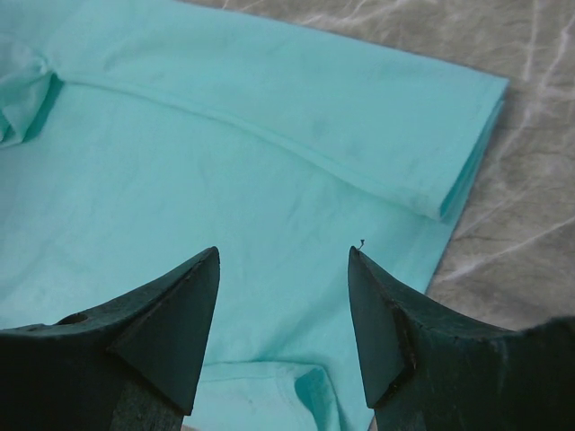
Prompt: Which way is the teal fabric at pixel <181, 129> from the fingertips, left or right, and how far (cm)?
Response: left: 8.8

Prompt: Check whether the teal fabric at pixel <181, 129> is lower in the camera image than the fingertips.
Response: no

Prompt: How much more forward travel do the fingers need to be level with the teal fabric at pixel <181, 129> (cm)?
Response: 15.3

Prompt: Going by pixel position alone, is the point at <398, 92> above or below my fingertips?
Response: above

